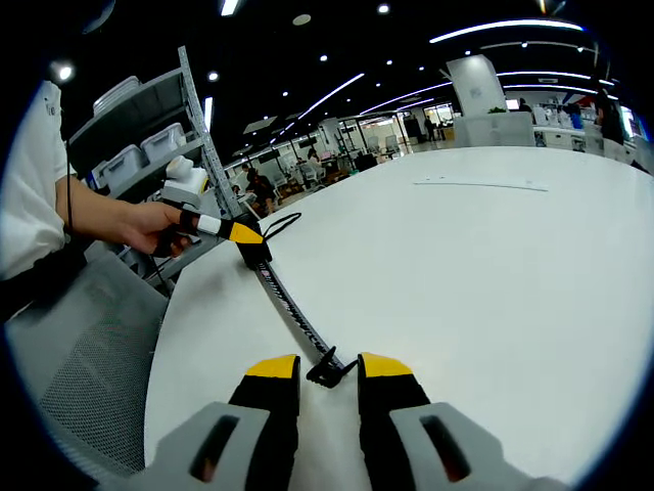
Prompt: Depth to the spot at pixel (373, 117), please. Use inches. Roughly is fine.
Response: 201 inches

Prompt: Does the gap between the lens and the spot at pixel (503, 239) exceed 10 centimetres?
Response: Yes

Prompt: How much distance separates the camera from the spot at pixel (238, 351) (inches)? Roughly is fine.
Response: 7 inches

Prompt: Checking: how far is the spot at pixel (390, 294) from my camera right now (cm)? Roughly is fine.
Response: 17 centimetres

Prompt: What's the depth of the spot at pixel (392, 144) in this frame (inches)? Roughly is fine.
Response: 197 inches

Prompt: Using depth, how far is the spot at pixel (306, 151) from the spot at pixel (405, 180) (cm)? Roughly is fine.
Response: 563 centimetres

